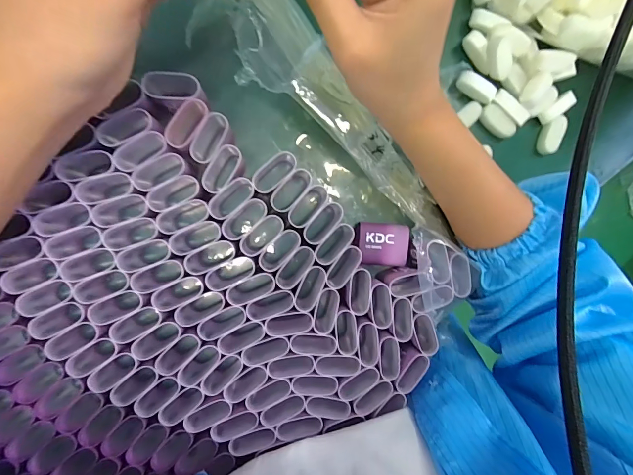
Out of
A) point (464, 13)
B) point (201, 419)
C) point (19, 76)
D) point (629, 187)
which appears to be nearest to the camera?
point (19, 76)

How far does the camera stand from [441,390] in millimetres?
248

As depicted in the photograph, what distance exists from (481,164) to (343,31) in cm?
12.0

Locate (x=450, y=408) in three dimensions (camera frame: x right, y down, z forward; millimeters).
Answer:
(93, 119, 229)

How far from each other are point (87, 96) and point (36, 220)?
10.4 centimetres

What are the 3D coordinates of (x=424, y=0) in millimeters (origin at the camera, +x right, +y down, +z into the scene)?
(48, -105, 156)

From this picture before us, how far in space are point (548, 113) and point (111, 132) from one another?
0.34 meters

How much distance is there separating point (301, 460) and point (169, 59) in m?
0.29

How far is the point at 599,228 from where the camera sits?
1158 millimetres

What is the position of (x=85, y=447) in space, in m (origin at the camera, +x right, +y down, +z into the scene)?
(-0.156, 0.143, 0.238)

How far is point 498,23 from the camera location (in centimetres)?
27.6

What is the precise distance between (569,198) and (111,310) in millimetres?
288

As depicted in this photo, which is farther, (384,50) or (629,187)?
(629,187)

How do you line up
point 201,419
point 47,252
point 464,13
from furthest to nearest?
point 464,13
point 201,419
point 47,252

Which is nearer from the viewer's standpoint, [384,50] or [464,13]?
[384,50]

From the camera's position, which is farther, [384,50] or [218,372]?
[218,372]

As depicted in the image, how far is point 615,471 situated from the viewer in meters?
0.17

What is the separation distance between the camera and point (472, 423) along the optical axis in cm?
21.8

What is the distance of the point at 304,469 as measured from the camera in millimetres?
222

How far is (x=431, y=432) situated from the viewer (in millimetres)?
221

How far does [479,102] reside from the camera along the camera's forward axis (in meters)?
0.29

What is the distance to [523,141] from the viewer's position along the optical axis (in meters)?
0.32

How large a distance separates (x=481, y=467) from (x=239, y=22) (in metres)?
0.31
